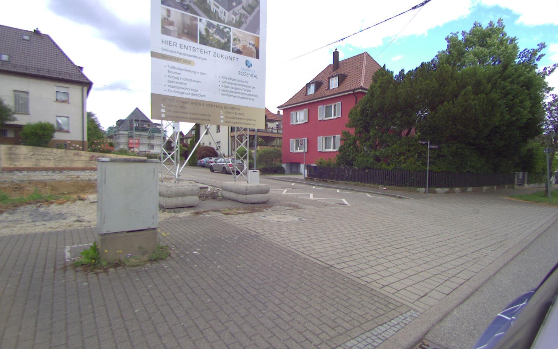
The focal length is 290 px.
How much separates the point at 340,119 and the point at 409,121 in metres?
10.5

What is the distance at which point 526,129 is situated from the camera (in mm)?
16649

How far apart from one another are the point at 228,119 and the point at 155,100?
240 centimetres

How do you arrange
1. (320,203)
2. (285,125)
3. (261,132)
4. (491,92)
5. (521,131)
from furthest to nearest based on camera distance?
(261,132) → (285,125) → (521,131) → (491,92) → (320,203)

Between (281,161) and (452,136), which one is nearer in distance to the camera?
(452,136)

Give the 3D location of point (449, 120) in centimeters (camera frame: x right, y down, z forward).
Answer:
(872, -243, 1446)

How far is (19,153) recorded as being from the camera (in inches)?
934

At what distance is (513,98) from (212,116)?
16.1 m

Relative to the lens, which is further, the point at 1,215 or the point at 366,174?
the point at 366,174

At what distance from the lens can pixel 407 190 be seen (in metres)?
15.8

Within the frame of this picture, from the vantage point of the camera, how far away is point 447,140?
15.7 metres

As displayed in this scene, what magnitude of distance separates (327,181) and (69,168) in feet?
74.4

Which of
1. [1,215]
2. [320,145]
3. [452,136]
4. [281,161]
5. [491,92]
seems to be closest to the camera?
[1,215]

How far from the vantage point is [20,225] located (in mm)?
5975

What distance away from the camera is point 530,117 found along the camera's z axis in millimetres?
16259

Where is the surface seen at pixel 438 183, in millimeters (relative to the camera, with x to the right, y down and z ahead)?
(8880, 676, 15728)

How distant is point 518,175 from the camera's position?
73.6 ft

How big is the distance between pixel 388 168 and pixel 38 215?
1566 cm

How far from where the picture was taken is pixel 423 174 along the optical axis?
15937 millimetres

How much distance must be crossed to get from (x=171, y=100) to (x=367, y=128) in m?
12.7

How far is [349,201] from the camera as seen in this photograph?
11.6m

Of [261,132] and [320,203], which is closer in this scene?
[320,203]

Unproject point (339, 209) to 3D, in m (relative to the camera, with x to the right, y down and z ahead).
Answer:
(2.03, 1.19, 9.19)
